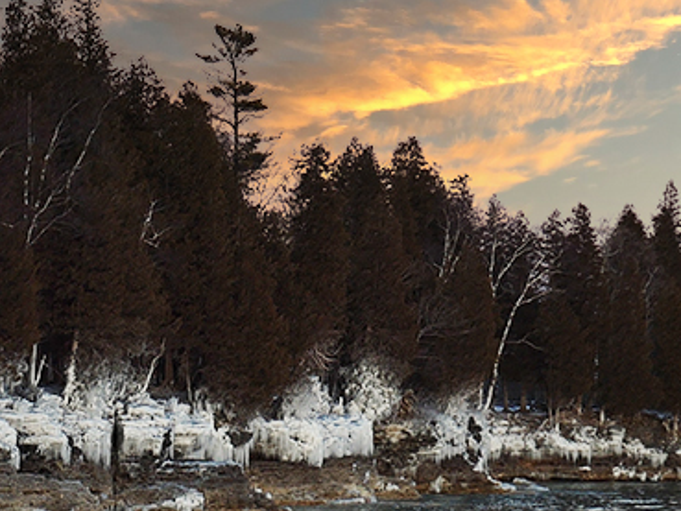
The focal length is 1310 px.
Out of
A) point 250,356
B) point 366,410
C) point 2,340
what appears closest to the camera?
point 2,340

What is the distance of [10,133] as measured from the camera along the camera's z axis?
53.6m

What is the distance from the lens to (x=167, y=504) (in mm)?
49764

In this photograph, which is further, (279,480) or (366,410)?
(366,410)

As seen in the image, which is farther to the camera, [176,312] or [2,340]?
[176,312]

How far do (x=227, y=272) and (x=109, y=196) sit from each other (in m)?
8.26

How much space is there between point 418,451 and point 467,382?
7.49 meters

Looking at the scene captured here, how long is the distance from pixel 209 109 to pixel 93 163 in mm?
13431

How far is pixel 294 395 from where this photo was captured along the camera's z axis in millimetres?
63894

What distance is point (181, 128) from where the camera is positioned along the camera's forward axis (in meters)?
64.3

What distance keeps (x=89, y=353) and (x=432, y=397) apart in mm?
30030

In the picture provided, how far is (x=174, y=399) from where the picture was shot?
5607 centimetres

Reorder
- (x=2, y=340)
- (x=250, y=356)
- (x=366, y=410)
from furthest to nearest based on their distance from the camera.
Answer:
(x=366, y=410), (x=250, y=356), (x=2, y=340)

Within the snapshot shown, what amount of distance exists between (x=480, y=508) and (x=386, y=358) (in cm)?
1585

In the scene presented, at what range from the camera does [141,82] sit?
68.5 m

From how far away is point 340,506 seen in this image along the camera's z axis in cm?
5866

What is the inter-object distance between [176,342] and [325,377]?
16183mm

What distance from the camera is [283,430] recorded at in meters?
58.9

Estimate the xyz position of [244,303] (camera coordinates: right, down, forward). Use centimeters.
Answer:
(-438, 218, 5957)

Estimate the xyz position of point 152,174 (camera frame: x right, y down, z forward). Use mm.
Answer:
(-9188, -3966, 63716)

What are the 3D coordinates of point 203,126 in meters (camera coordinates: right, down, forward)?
(-6.74, -6.35, 64.60)

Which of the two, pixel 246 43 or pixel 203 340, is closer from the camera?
pixel 203 340

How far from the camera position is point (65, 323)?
172 ft
